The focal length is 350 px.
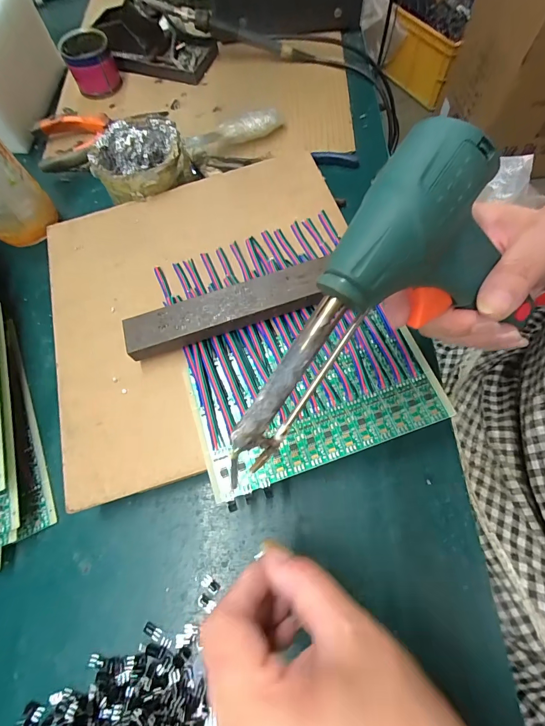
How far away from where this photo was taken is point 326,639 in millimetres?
142

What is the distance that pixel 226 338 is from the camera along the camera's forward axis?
0.859 feet

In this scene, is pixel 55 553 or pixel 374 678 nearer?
pixel 374 678

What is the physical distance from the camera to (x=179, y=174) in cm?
33.1

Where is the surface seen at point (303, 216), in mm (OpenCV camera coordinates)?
(27, -127, 303)

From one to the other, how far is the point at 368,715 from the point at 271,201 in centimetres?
33.6

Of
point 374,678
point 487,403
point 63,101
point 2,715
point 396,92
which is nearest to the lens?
point 374,678

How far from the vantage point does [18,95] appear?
0.462 meters

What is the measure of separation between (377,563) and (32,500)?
0.837 ft

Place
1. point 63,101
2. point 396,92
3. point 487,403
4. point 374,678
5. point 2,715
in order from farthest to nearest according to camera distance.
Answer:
point 396,92
point 63,101
point 487,403
point 2,715
point 374,678

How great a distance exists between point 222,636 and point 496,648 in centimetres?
18.0

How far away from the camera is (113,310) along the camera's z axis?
28.5 cm

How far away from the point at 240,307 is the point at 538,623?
0.312m

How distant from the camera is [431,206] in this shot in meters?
0.147

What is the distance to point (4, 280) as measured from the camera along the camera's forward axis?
357mm

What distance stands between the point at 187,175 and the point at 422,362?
293mm

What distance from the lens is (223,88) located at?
0.435 m

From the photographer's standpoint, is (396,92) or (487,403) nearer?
(487,403)

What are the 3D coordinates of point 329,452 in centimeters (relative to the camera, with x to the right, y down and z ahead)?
(3.7, 5.8, 22.8)

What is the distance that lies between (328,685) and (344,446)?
0.122 meters

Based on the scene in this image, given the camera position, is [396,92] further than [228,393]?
Yes

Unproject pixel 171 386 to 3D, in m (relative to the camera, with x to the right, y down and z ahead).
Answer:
(-0.074, 0.017, 0.255)

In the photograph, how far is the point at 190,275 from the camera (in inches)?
11.40
